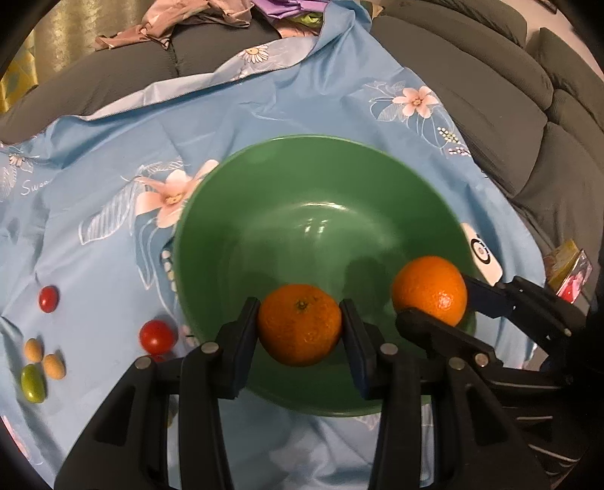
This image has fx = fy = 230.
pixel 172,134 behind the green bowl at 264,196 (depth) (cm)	9
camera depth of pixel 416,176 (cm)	18
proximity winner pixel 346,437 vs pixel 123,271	pixel 346,437
